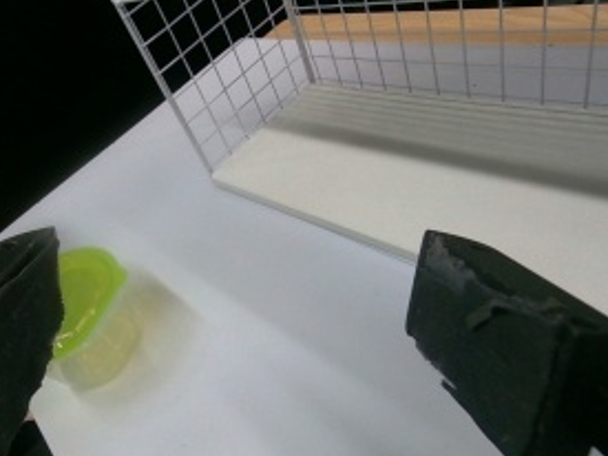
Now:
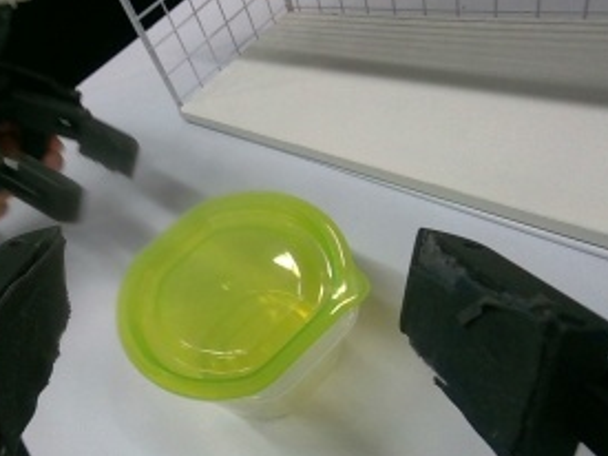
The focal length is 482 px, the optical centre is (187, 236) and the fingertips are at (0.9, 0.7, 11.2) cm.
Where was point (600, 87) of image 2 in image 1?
[600, 179]
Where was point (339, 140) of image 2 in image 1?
[362, 216]
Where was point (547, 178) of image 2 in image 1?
[551, 265]
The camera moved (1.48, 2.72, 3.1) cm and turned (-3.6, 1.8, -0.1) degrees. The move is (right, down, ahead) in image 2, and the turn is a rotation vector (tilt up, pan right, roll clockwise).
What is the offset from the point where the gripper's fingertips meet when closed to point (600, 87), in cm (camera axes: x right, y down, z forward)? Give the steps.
In image 1: (600, 179)
Lens distortion: small
Without the rotation = (600, 179) rotated by (3.6, -1.8, 0.1) degrees = (578, 151)
Shift in y = 151 - 87 = 64 px
Pixels from centre = 151 - 236 = -85 px
Depth = (focal length * move down - pixels from centre * move ahead) / shift = (482 * 2.72 - (-85) * 3.1) / 64 = (1311.04 - (-263.5)) / 64 = 1574.54 / 64 = 24.6 cm
Right of the camera: about 21.3 cm
Down from the camera: about -7.6 cm
From the fingertips = (right, down, depth) - fingertips = (21.3, -7.6, 24.6) - (0.9, 0.7, 11.2) = (20.4, -8.3, 13.4) cm
Is that point where the fingertips would close? no
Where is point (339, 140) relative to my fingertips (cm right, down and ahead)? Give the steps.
In image 1: (362, 216)
Lens distortion: small
Without the rotation = (362, 216) rotated by (3.6, -1.8, 0.1) degrees = (346, 186)
Shift in y = 186 - 140 = 46 px
Pixels from centre = 186 - 236 = -50 px
Depth = (focal length * move down - pixels from centre * move ahead) / shift = (482 * 2.72 - (-50) * 3.1) / 46 = (1311.04 - (-155)) / 46 = 1466.04 / 46 = 31.9 cm
Right of the camera = (x - centre x) * depth / focal length = (339 - 187) * 31.9 / 482 = 10.1 cm
Down from the camera = (y - centre y) * depth / focal length = (140 - 236) * 31.9 / 482 = -6.4 cm
From the fingertips = (right, down, depth) - fingertips = (10.1, -6.4, 31.9) - (0.9, 0.7, 11.2) = (9.2, -7.1, 20.7) cm
Is that point where the fingertips would close? no
